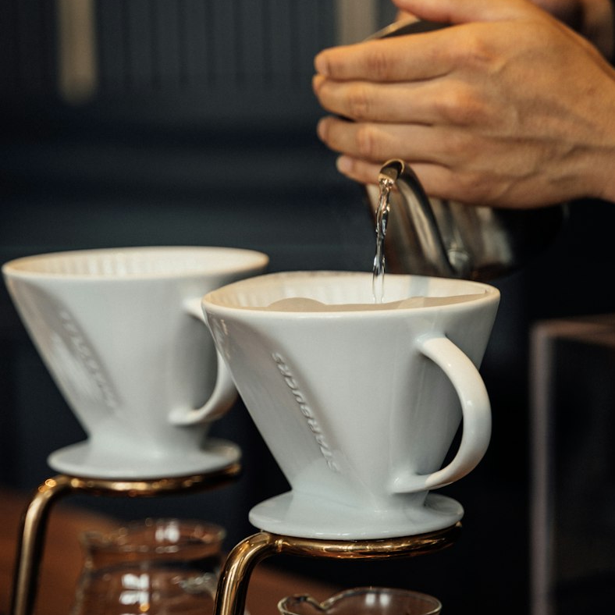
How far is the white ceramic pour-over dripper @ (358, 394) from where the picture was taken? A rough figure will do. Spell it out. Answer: thirty-four inches
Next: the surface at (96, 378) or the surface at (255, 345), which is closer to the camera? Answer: the surface at (255, 345)
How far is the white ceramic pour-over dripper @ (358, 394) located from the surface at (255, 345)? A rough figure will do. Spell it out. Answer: two inches
